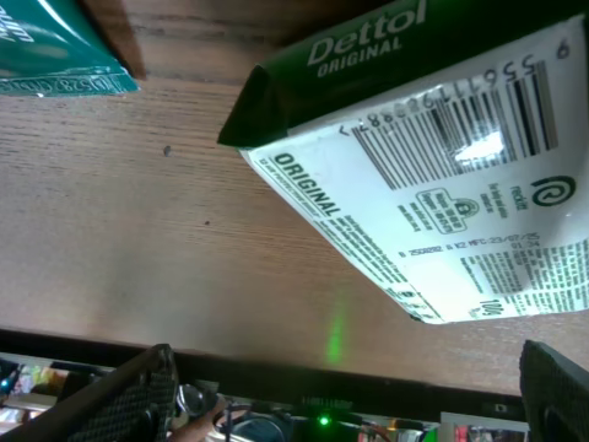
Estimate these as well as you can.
**Question:** Which direction should the packet at (465,184) be nudged, left or right, to bring it sideways toward the toothpaste tube in the picture?
[A] right [B] left
**Answer:** B

**Question:** If y grows downward from the top of the photo, does the packet at (465,184) have a bigger y than the toothpaste tube?
[A] no [B] yes
**Answer:** B

**Question:** If you cut the picture in two and binned the half without the toothpaste tube, which half, left or right, did you bin?
[A] right [B] left
**Answer:** A

